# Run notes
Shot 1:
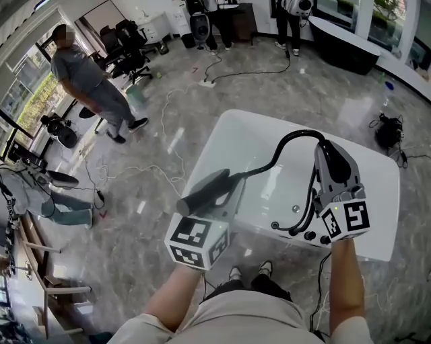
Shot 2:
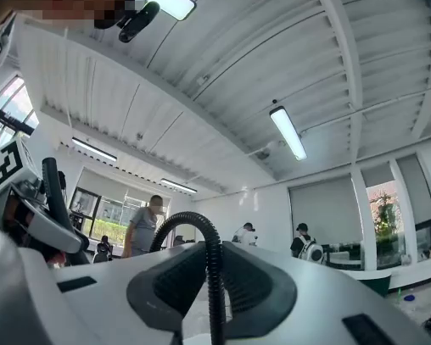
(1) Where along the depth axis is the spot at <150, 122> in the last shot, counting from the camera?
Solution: 2.01 m.
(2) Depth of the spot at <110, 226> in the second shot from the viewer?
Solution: 3.35 m.
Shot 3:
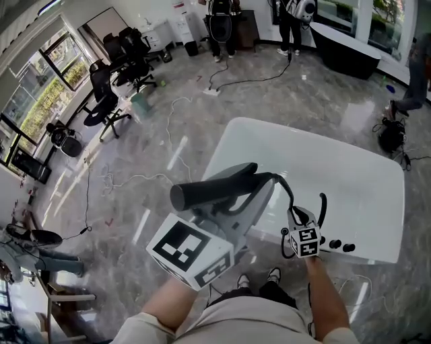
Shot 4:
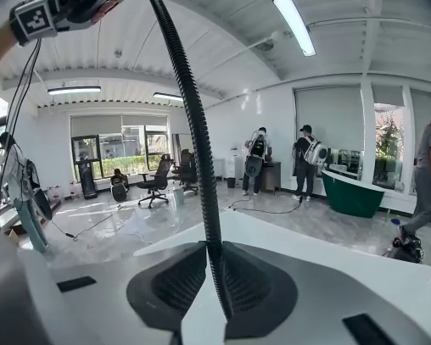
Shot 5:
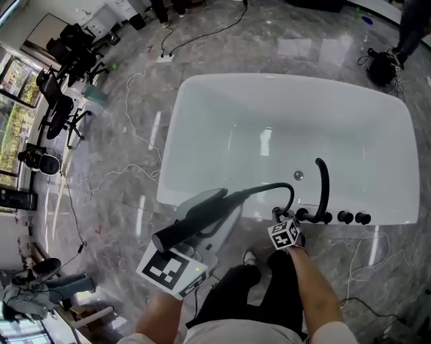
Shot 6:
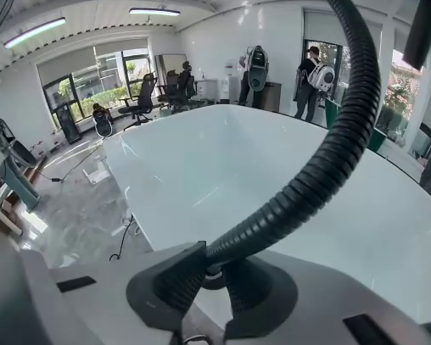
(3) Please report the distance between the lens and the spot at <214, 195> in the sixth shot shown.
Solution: 0.75 m.
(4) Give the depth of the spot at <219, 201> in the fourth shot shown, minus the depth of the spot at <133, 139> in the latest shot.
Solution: 2.16 m.
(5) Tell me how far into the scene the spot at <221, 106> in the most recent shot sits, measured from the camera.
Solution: 0.77 m.
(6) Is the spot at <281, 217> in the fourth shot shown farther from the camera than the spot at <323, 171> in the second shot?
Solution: No.
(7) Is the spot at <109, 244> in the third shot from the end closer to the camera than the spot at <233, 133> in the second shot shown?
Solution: Yes.
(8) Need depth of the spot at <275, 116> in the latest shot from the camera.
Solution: 0.61 m.
